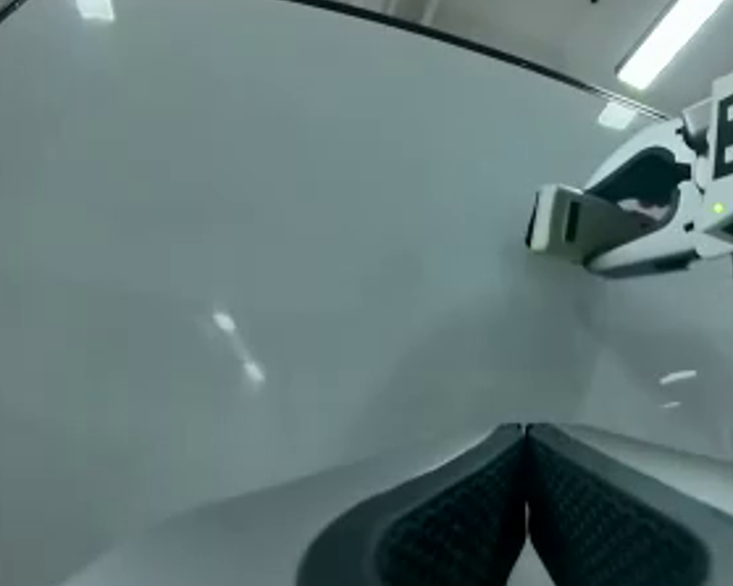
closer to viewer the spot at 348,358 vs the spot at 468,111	the spot at 348,358
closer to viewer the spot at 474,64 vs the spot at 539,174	the spot at 539,174
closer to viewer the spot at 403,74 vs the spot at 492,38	the spot at 403,74
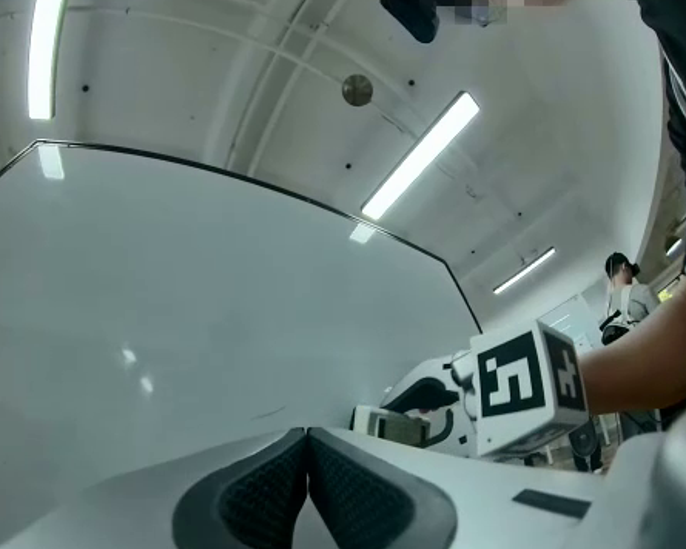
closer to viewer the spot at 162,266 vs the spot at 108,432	the spot at 108,432
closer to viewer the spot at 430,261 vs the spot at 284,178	the spot at 430,261
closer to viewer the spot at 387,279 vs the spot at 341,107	the spot at 387,279
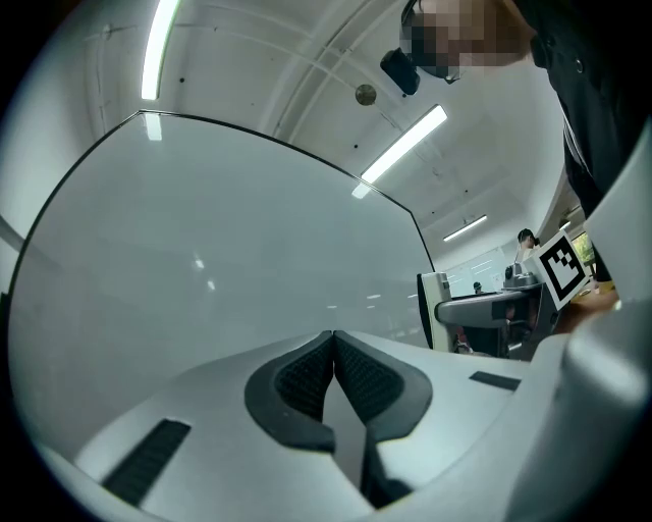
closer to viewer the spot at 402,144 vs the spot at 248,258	the spot at 248,258
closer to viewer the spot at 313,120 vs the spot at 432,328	the spot at 432,328
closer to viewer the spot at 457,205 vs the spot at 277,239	the spot at 277,239
